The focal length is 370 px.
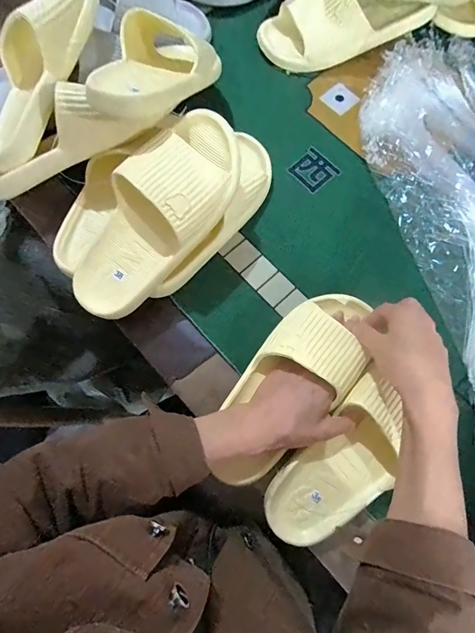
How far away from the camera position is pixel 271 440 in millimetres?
353

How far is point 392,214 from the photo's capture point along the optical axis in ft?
1.562

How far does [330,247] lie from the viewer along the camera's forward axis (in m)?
0.479

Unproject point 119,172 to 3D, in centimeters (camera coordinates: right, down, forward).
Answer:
(-11.6, -14.2, 37.9)

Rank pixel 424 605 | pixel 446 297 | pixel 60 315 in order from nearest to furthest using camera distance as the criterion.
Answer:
pixel 424 605 < pixel 446 297 < pixel 60 315

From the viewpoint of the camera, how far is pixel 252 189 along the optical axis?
18.30 inches

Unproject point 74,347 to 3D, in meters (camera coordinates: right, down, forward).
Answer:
(-0.296, 0.059, 0.690)

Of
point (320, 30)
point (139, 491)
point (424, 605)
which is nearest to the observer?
point (424, 605)

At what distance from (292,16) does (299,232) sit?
0.329m

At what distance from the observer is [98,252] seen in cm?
42.9

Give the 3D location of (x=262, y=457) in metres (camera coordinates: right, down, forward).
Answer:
(0.027, 0.148, 0.382)

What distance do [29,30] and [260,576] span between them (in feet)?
2.077

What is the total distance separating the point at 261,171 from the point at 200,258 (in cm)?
14.2

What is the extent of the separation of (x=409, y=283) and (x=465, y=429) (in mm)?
183

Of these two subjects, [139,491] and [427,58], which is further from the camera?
[427,58]

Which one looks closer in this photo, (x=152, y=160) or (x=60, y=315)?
(x=152, y=160)

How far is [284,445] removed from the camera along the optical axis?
1.169 ft

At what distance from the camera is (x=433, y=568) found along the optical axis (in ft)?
0.824

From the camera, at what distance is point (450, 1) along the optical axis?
1.783 ft

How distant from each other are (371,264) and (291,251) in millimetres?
104

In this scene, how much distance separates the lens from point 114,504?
1.041 ft

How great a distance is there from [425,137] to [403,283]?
0.639ft

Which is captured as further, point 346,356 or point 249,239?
point 249,239
